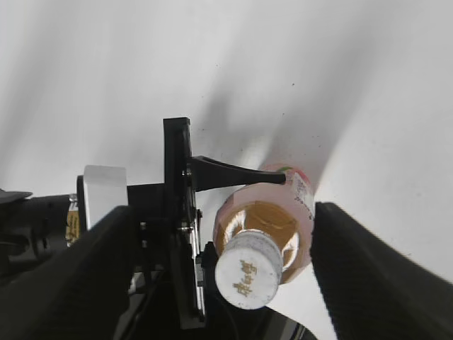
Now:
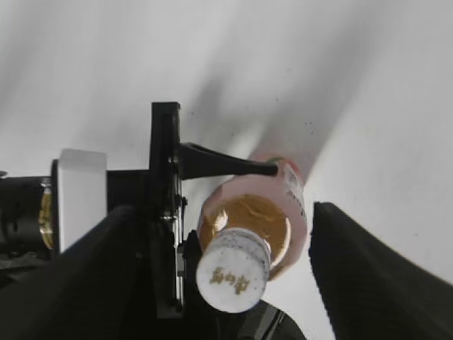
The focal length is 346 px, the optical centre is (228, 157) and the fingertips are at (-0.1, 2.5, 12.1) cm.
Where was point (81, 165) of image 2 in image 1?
[105, 180]
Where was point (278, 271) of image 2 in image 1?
[291, 274]
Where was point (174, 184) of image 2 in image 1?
[188, 196]
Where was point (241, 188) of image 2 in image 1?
[251, 195]
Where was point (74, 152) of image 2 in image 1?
[96, 168]
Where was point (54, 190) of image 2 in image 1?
[81, 204]
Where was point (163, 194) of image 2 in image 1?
[178, 206]
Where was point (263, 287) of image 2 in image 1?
[276, 286]
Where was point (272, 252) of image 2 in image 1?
[284, 255]
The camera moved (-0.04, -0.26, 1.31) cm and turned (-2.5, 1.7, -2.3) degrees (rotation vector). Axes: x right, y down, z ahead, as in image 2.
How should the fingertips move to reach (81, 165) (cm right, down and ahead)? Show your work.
Match in image 1: (105, 180)
Lens distortion: small, but the point shifts too little to triangulate reliably
Estimated depth ≈ 16.6 cm
Right of the camera = (x − centre x) × depth ÷ focal length = (81 − 228) × 16.6 ÷ 346 = -7.1 cm
Down from the camera = (y − centre y) × depth ÷ focal length = (165 − 157) × 16.6 ÷ 346 = 0.4 cm
From the fingertips = (right, down, depth) − fingertips = (-7.1, 0.4, 16.6) − (-0.1, 2.5, 12.1) = (-7.0, -2.1, 4.5) cm
Between the fingers? no
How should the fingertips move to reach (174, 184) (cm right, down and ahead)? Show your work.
Match in image 1: (188, 196)
Lens distortion: small
With the camera's turn undone = (188, 196) rotated by (2.5, -1.7, 2.3) degrees = (177, 179)
Disparity in y = 179 − 184 = -5 px, too small to triangulate
Estimated depth ≈ 23.7 cm
Right of the camera = (x − centre x) × depth ÷ focal length = (174 − 228) × 23.7 ÷ 346 = -3.7 cm
Down from the camera = (y − centre y) × depth ÷ focal length = (184 − 157) × 23.7 ÷ 346 = 1.8 cm
From the fingertips = (right, down, depth) − fingertips = (-3.7, 1.8, 23.7) − (-0.1, 2.5, 12.1) = (-3.6, -0.7, 11.6) cm
Between the fingers? no
